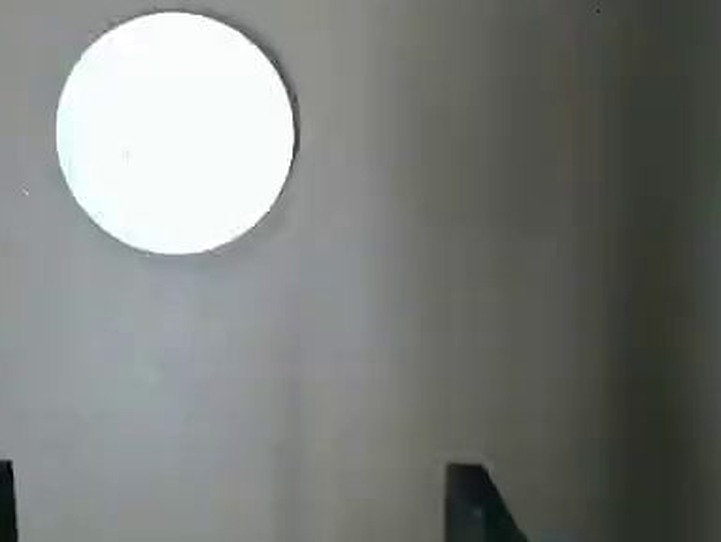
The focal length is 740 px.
How far back from the lens is the spot at pixel (19, 357), in cm? Format: JSON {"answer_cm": 59}
Checking: how far is the plain dish at (174, 131) from my camera right now, in cm? Format: JSON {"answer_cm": 56}
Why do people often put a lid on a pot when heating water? A lid traps heat, so the water boils faster.
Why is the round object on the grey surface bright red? The round object is actually white, not red.
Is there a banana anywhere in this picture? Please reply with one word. No
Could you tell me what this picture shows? A bright white disc-like object sits on a plain grey surface that darkens toward the right, with dark gripper-like tips poking in at the bottom edge.
